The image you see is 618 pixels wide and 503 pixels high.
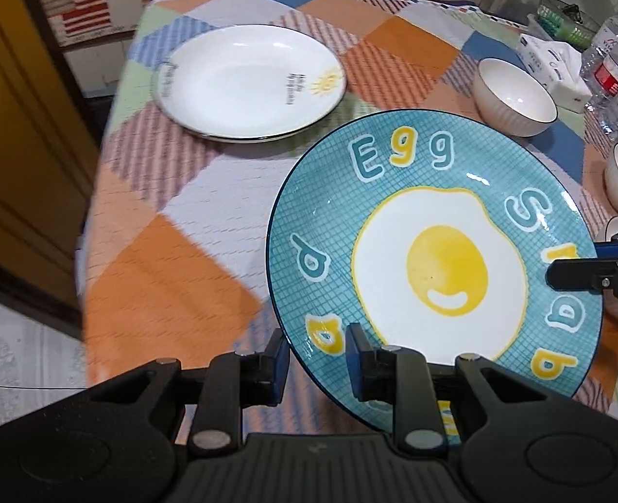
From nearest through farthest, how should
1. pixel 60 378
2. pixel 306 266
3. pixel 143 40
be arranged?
1. pixel 306 266
2. pixel 143 40
3. pixel 60 378

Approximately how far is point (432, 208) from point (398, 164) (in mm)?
32

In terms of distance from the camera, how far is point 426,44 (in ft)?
1.532

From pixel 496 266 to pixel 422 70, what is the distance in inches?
13.87

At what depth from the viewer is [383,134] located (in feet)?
0.637

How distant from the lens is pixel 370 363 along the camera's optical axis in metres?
0.103

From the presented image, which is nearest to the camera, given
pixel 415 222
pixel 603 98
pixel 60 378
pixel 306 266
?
pixel 306 266

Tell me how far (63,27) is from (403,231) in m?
1.475

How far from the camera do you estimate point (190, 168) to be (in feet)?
1.037

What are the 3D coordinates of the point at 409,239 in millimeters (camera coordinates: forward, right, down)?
(191, 54, -6)

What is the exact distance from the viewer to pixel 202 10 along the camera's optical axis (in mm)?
443

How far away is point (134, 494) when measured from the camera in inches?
1.63

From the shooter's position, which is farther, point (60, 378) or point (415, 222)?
point (60, 378)

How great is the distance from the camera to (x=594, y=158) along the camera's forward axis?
1.370 ft

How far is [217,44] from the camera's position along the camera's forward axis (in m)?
0.368

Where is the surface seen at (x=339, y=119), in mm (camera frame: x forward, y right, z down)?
(364, 32, -139)

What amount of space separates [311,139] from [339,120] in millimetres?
43

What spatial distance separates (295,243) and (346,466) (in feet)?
0.402

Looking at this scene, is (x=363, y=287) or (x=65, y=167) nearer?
(x=363, y=287)

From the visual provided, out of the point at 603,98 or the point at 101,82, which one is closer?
the point at 603,98

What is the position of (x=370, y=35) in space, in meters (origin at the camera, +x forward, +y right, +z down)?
(0.452, 0.087, -0.311)

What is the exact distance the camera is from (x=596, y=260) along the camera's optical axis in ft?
0.505

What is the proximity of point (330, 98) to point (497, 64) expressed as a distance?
0.797 feet
